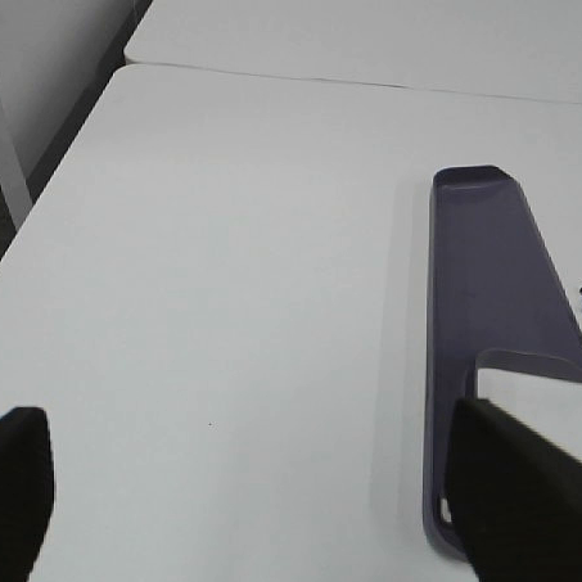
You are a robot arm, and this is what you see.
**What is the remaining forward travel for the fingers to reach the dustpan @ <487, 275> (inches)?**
Approximately 15.2 inches.

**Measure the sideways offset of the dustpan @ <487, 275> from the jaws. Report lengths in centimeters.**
20.3 centimeters right.

